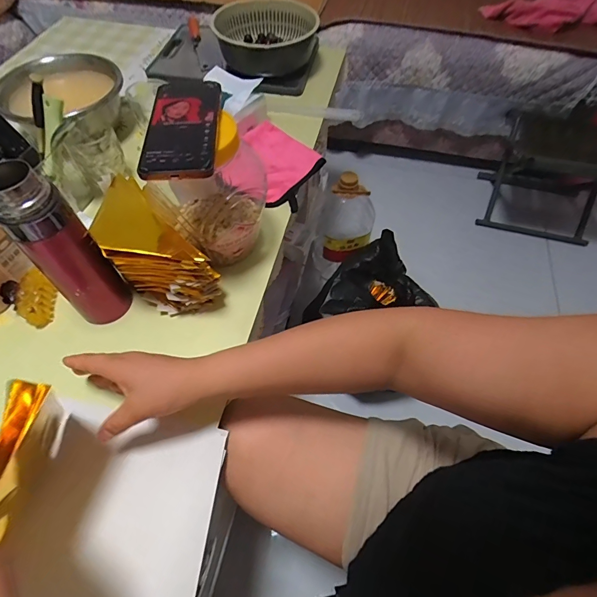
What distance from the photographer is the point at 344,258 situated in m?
1.037

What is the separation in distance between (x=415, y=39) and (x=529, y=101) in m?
0.399

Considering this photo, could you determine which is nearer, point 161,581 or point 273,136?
point 161,581

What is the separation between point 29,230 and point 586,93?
1429mm

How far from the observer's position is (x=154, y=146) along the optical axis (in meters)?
0.396

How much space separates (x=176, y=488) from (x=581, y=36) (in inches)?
60.12

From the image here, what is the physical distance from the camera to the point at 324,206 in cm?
104.4

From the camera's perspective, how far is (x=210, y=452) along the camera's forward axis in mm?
411

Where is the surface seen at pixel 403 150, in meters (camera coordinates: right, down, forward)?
(0.400, -0.564, 1.428)

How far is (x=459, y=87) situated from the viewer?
3.687 feet

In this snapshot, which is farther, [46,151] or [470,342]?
[46,151]

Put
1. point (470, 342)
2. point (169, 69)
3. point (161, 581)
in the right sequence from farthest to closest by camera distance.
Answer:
point (169, 69), point (161, 581), point (470, 342)

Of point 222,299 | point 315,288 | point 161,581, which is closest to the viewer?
point 161,581

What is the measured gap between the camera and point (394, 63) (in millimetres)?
1110

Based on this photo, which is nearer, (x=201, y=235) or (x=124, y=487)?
(x=124, y=487)

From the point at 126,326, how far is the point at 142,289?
5.7 centimetres

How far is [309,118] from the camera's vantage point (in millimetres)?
767

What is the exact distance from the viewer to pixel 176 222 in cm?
51.1

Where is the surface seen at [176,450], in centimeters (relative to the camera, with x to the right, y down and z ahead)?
(-13.2, 16.4, 40.4)

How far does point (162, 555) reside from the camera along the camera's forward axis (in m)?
0.356

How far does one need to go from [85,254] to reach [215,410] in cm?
23.5

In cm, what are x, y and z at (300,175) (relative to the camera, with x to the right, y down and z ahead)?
(0.3, -20.4, 62.3)

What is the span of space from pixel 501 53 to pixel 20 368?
1320 mm
